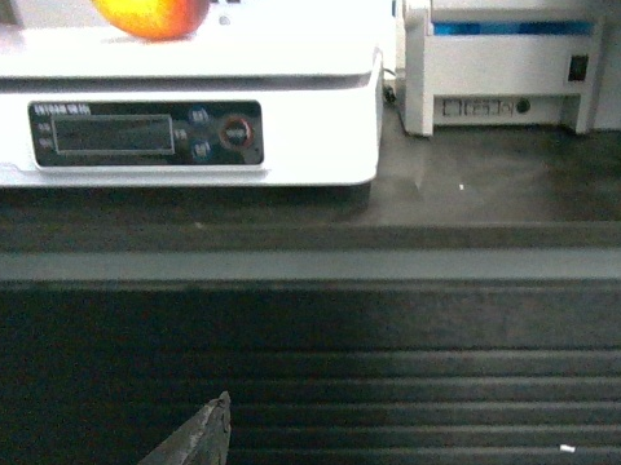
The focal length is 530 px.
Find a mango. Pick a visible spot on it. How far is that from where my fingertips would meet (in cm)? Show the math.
Where the fingertips would meet: pixel (435, 414), depth ≈ 10.1 cm
Mango: pixel (150, 4), depth ≈ 34.8 cm
Ahead = object depth - fingertip depth = 34.8 - 10.1 = 24.7 cm
Right of the fingertips ≈ -16.8 cm
Down from the fingertips ≈ -21.8 cm
Total distance = sqrt(ahead^2 + right^2 + down^2) = sqrt(24.7^2 + (-16.8)^2 + (-21.8)^2) = 37.0 cm
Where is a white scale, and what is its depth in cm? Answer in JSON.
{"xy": [171, 116], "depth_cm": 28.8}
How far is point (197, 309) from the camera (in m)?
0.324
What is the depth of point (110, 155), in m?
0.294
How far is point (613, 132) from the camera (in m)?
0.494
